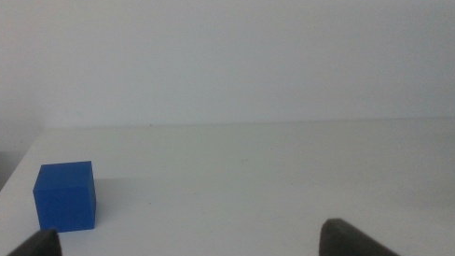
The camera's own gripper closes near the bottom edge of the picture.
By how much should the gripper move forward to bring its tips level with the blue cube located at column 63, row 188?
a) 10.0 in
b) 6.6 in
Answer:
a
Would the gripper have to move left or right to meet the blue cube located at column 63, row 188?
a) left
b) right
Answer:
a
